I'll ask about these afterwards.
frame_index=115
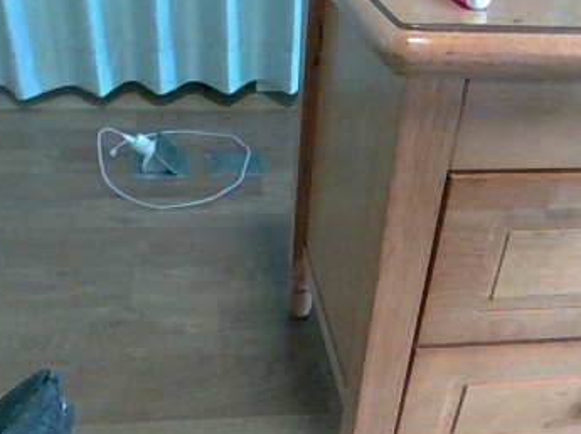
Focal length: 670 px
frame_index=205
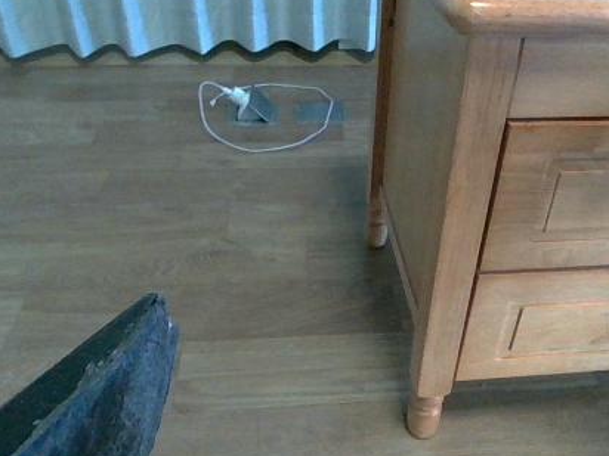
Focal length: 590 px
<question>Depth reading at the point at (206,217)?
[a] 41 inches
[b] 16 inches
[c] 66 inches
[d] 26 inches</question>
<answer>[a] 41 inches</answer>
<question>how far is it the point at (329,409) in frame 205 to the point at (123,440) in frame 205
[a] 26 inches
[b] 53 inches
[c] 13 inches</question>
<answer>[a] 26 inches</answer>
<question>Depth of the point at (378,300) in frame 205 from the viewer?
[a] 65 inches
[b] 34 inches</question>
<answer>[b] 34 inches</answer>
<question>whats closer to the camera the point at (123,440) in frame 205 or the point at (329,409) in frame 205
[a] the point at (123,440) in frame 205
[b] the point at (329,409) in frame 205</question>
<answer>[a] the point at (123,440) in frame 205</answer>
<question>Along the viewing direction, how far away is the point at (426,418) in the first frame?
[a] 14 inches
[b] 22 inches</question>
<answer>[b] 22 inches</answer>
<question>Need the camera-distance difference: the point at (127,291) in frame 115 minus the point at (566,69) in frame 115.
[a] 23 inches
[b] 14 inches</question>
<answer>[a] 23 inches</answer>
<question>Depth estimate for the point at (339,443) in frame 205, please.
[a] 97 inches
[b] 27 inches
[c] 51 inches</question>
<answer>[b] 27 inches</answer>
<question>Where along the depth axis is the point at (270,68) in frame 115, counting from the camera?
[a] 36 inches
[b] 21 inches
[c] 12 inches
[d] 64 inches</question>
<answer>[d] 64 inches</answer>
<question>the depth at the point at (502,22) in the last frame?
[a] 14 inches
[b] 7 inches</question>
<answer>[a] 14 inches</answer>
